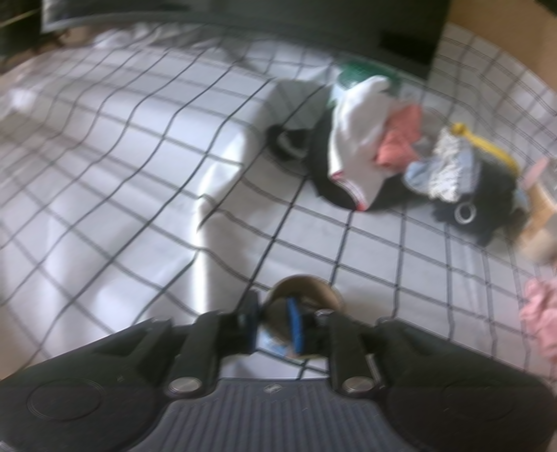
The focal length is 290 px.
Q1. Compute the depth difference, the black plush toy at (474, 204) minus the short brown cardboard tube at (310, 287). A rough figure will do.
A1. Relative to the short brown cardboard tube at (310, 287), the black plush toy at (474, 204) is further back by 54mm.

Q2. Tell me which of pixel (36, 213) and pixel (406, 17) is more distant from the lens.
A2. Depth comparison of pixel (36, 213) and pixel (406, 17): the farther is pixel (406, 17).

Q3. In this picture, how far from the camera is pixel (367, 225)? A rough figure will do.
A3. Measured from the camera, pixel (367, 225) is 230mm away.

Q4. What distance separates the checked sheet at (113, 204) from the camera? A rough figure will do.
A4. The checked sheet at (113, 204) has a depth from the camera of 200mm.

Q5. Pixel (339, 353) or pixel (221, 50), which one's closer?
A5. For pixel (221, 50) versus pixel (339, 353), closer to the camera is pixel (339, 353).

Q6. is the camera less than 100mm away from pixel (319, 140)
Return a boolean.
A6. false

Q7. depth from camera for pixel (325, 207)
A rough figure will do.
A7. From the viewpoint of this photo, pixel (325, 207) is 235mm away.

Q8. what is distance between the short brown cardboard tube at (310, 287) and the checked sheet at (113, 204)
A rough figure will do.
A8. The checked sheet at (113, 204) lies at a distance from the short brown cardboard tube at (310, 287) of about 158mm.

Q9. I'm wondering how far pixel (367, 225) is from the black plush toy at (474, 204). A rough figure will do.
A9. The 3D distance between the black plush toy at (474, 204) and pixel (367, 225) comes to 98mm.

